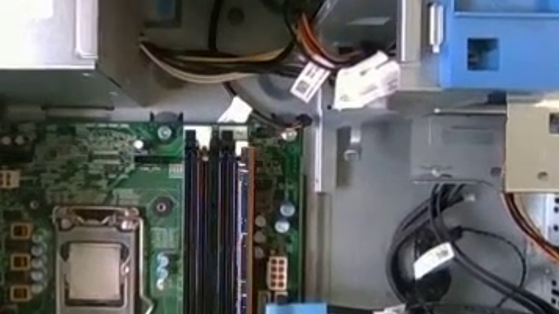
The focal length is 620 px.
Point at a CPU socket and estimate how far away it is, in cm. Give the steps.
Pixel: (99, 266)
Edge pixels: (55, 264), (141, 264)
Apparent size = 141 - 55 = 86 px
Actual size ≈ 5.0 cm
Distance = focal length · actual size / apparent size = 620 · 5.0 / 86 = 36.0 cm
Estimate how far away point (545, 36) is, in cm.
20.2
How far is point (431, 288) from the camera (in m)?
0.344
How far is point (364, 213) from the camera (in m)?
0.376
